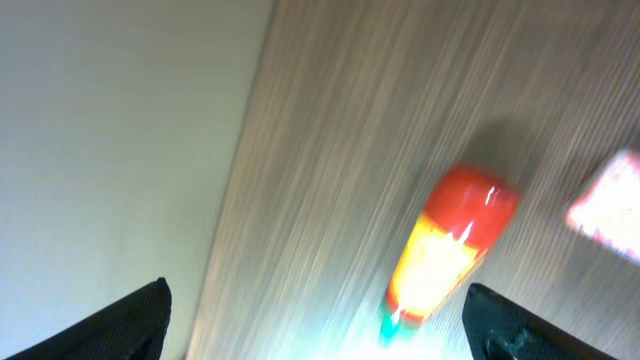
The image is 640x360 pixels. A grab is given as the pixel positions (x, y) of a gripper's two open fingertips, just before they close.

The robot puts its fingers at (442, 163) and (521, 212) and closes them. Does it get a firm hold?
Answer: No

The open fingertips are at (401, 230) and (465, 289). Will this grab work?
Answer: Yes

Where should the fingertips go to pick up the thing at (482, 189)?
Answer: [[401, 219], [483, 281]]

